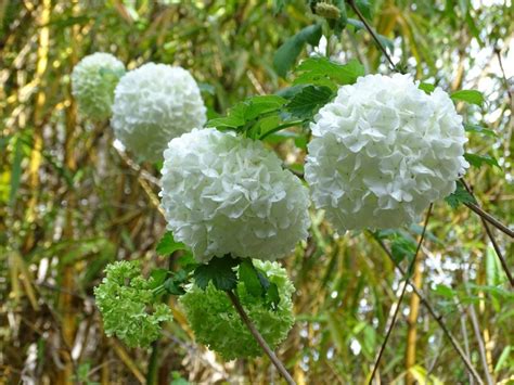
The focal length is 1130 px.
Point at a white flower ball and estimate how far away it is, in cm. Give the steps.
Position in the image: (383, 152)
Opposite edges: (316, 202), (452, 104)
Size in the image = √((452 - 316)² + (202 - 104)²) = 168 px
True size ≈ 11.3 cm
Distance = focal length · true size / size in the image = 1130 · 11.3 / 168 = 76.0 cm
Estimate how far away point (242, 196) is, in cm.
80.5
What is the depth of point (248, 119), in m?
0.821
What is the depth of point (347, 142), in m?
0.755
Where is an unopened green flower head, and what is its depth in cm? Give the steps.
Position in the image: (228, 321)
Opposite edges: (191, 325), (292, 304)
Size in the image = √((292 - 191)² + (325 - 304)²) = 103 px
True size ≈ 8.4 cm
Distance = focal length · true size / size in the image = 1130 · 8.4 / 103 = 92.2 cm
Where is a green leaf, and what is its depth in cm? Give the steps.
Position in the image: (248, 112)
Opposite edges: (207, 126), (285, 99)
Size in the image = √((285 - 207)² + (126 - 99)²) = 83 px
True size ≈ 6.0 cm
Distance = focal length · true size / size in the image = 1130 · 6.0 / 83 = 81.7 cm
